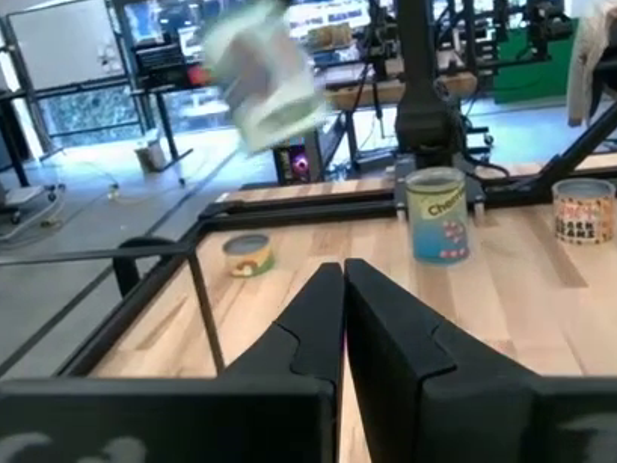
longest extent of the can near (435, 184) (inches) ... 4
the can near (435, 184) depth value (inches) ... 22
